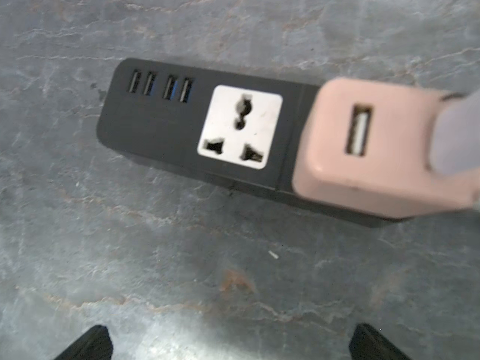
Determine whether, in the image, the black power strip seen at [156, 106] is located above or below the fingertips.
above
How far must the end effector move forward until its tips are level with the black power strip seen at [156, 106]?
7cm
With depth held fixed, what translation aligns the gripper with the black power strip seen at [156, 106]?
left: 4cm, up: 7cm
